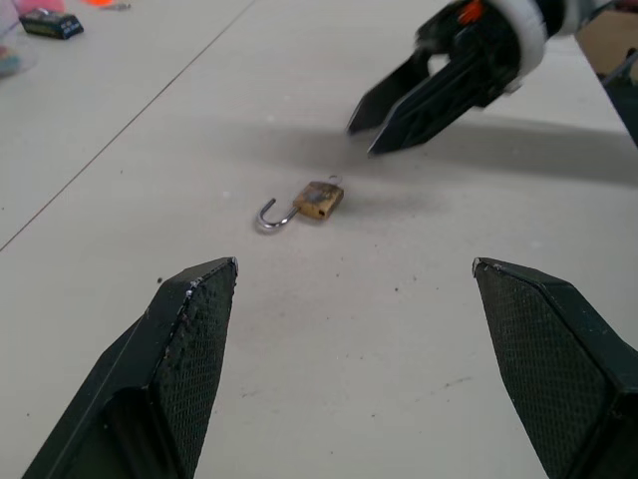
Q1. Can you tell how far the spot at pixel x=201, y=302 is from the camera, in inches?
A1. The depth of the spot at pixel x=201, y=302 is 3.0 inches.

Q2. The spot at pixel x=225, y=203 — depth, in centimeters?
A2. The range from the camera to the spot at pixel x=225, y=203 is 23.2 centimeters.

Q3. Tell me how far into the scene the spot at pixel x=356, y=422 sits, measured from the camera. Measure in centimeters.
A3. The z-distance from the camera to the spot at pixel x=356, y=422 is 14.9 centimeters.

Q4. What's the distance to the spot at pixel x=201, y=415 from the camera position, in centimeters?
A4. The distance from the camera to the spot at pixel x=201, y=415 is 7.4 centimeters.

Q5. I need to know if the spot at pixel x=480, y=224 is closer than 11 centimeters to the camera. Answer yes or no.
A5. No.

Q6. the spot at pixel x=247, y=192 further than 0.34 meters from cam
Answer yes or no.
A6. No.

